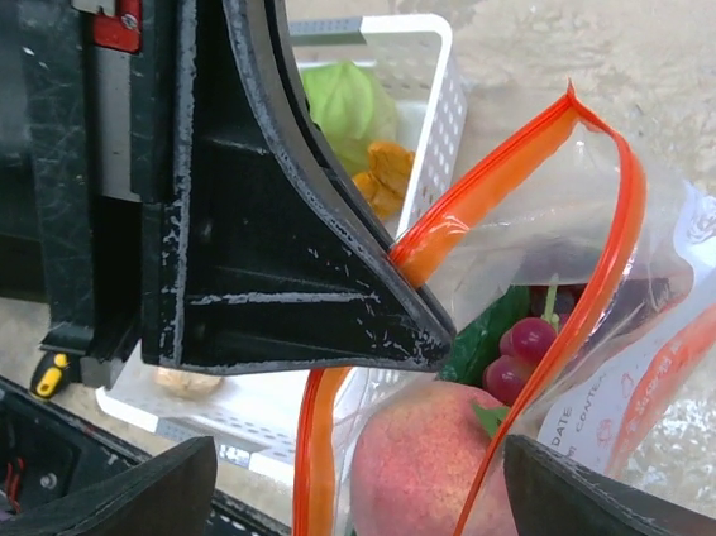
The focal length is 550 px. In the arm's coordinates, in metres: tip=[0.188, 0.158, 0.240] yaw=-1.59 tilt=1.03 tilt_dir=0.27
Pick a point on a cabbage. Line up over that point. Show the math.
Cabbage: pixel (352, 104)
Where the gripper would land: (510, 439)
Offset right in the picture ≈ -0.071 m
Offset up in the picture ≈ 0.212 m
Picture right, in the arm's axes = (cos(yaw), sin(yaw)) = (cos(-1.59), sin(-1.59)) = (-0.019, -1.000)
Picture up, in the arm's axes = (-sin(yaw), cos(yaw)) = (1.000, -0.019)
Move = offset right · picture right + offset up · picture up = -0.071 · (-0.019, -1.000) + 0.212 · (1.000, -0.019) = (0.213, 0.067) m
Goal = tip + move = (0.188, 0.158) + (0.213, 0.067) = (0.401, 0.225) m
Distance to move = √(0.213² + 0.067²) = 0.223 m
Lined up already (within 0.02 m)? 0.223 ≥ 0.02, so no
